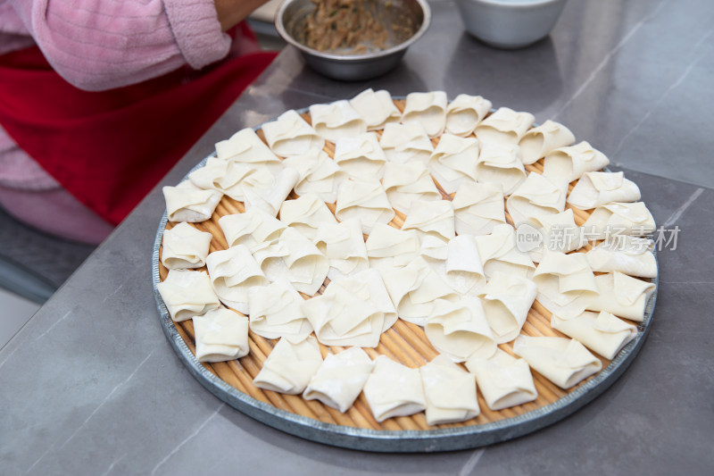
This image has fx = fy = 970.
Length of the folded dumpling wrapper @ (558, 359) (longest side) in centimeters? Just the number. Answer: 7
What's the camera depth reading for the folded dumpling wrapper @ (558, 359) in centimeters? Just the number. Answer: 76
